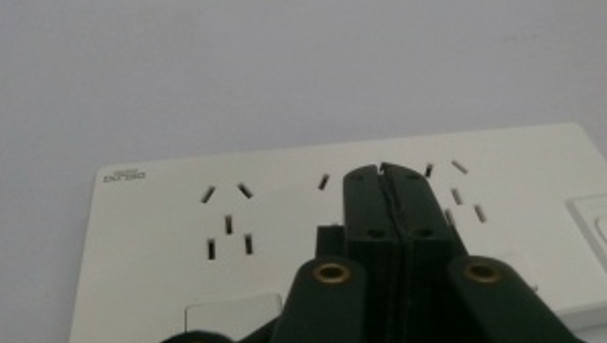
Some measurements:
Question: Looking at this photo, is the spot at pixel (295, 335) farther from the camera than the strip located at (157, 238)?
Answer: no

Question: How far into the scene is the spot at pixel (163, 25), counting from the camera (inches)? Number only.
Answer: 10.7

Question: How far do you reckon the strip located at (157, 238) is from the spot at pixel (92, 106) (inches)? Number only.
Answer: 4.2

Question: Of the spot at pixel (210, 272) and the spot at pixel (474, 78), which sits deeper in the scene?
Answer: spot at pixel (474, 78)

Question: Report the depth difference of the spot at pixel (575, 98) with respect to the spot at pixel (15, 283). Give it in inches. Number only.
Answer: 3.0

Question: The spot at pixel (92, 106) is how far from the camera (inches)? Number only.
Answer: 8.9

